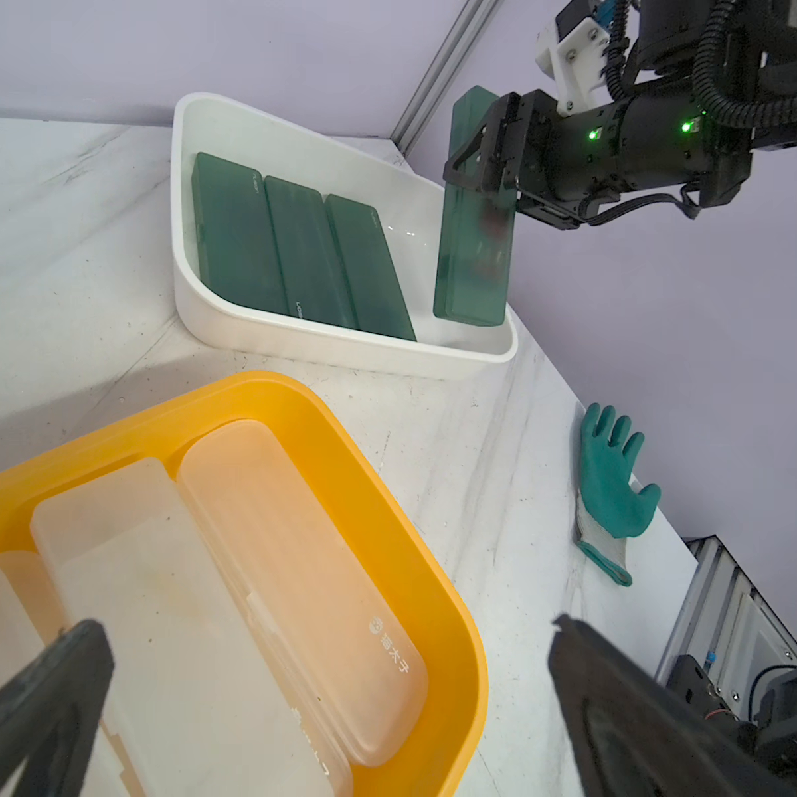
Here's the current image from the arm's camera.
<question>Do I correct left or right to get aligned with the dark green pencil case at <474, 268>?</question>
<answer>It's right for the dark green pencil case at <474, 268>.</answer>
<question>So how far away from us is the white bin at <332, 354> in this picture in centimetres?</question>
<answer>It's about 39.7 cm away.</answer>
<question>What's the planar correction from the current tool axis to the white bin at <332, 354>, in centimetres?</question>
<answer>The sideways and vertical offset from the gripper's axis to the white bin at <332, 354> is 0.6 cm left and 6.3 cm down.</answer>
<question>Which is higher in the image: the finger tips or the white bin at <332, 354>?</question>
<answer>The white bin at <332, 354> is higher in the image.</answer>
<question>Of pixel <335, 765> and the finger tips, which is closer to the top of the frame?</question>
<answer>The finger tips are nearer the top of the frame than pixel <335, 765>.</answer>
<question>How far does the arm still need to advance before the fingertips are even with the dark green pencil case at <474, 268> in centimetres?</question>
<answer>35.5 cm forward.</answer>
